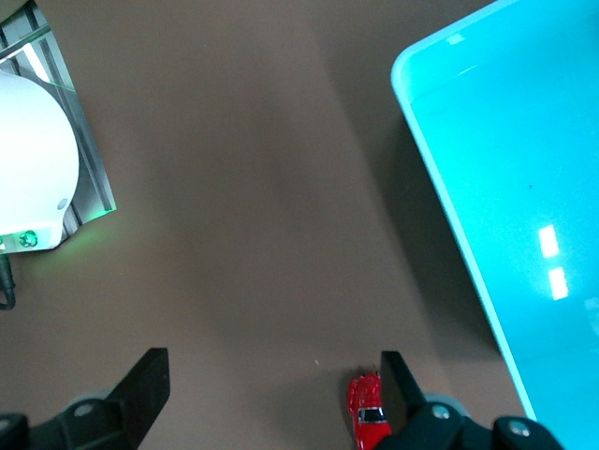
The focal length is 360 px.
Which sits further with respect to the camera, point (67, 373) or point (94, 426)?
point (67, 373)

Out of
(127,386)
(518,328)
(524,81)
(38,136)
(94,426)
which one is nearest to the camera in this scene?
(94,426)

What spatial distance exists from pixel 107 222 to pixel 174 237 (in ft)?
0.24

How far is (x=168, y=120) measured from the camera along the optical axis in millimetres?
315

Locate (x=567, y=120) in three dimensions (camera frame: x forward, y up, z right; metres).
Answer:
(0.247, 0.073, 0.183)

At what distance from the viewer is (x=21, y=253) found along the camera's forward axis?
37.8cm

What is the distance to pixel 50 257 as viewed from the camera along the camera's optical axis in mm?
370

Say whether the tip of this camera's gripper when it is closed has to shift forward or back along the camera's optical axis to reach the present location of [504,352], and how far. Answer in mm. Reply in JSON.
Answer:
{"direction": "forward", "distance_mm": 22}

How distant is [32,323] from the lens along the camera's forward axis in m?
0.39

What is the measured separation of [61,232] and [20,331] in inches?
5.58

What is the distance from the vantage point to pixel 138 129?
32.3cm

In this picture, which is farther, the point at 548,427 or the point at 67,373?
the point at 67,373

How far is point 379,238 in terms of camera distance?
29.0 centimetres

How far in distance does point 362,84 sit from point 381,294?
16.6 centimetres

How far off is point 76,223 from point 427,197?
1.070 feet

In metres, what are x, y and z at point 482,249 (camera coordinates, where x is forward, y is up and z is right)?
(0.272, -0.018, 0.136)

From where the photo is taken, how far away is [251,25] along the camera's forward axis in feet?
0.94

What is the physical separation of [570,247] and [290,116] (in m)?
0.23

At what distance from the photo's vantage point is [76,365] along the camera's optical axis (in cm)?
38.6

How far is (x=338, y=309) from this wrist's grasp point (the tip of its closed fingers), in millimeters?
151

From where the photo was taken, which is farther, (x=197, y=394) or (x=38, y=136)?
(x=197, y=394)

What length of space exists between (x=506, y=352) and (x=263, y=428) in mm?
250

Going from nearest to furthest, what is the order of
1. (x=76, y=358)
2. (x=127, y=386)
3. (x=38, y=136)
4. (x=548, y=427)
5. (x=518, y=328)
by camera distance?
(x=127, y=386) → (x=548, y=427) → (x=518, y=328) → (x=38, y=136) → (x=76, y=358)

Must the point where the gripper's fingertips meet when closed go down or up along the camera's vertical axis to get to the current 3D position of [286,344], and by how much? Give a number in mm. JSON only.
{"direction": "down", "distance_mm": 46}

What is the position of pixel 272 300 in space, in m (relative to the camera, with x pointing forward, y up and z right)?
(0.321, -0.065, -0.026)

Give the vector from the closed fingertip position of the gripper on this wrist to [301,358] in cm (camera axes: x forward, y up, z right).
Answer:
(16.0, -5.8, 1.1)

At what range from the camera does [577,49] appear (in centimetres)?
24.0
